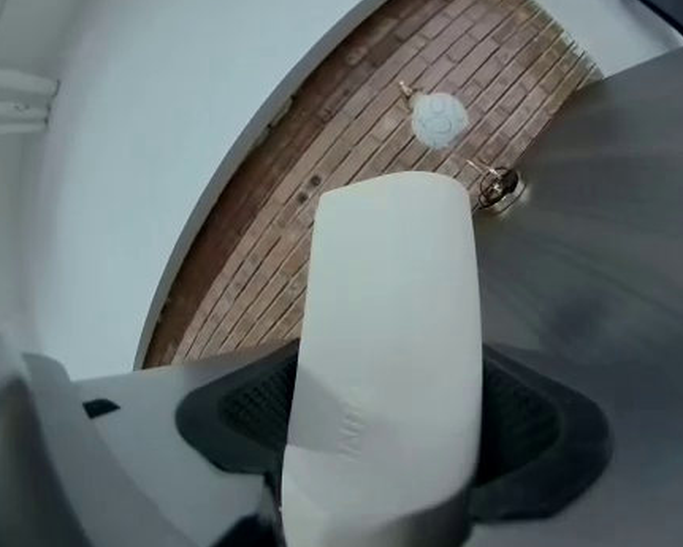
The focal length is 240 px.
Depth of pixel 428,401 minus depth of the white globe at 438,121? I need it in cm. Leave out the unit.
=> -34.1
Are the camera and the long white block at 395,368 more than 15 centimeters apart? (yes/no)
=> No.
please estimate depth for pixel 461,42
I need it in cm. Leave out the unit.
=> 46.2
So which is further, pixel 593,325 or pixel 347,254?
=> pixel 593,325
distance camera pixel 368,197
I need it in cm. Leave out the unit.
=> 8.5
